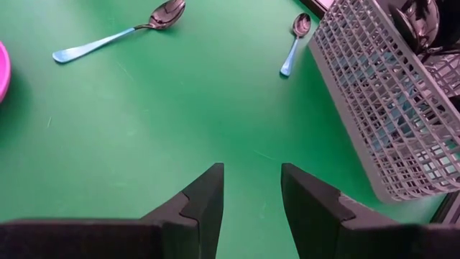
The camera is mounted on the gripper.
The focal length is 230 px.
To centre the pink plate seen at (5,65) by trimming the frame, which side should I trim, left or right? right
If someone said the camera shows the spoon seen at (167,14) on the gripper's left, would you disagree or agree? agree
